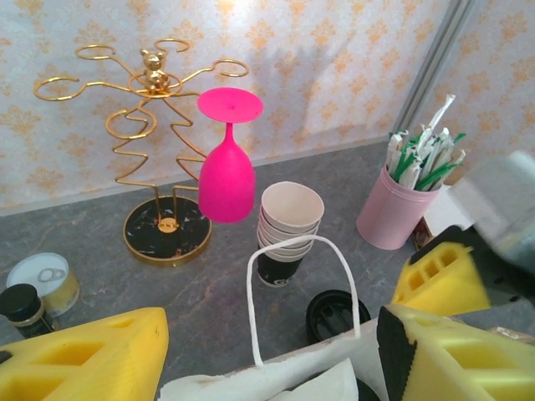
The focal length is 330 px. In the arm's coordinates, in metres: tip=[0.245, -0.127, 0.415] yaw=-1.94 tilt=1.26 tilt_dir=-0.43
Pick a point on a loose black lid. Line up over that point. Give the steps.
Loose black lid: pixel (336, 313)
Spot straight below the gripper: below the image
Offset right in the image: about 0.155 m
Offset up in the image: about 0.187 m
Image right, in the arm's axes = (cos(yaw), sin(yaw)) = (cos(-1.94), sin(-1.94)) = (-0.361, -0.933)
Image up, in the arm's axes = (-sin(yaw), cos(yaw)) = (0.933, -0.361)
Move = offset right * image right + offset up * image up = 0.155 * (-0.361, -0.933) + 0.187 * (0.933, -0.361) = (0.119, -0.212) m
Target = tip + move = (0.245, -0.127) + (0.119, -0.212) = (0.364, -0.339) m
Length of the move = sqrt(0.119^2 + (-0.212)^2) = 0.243 m
Lined up before moving (within 0.02 m)? 0.243 >= 0.02, so no
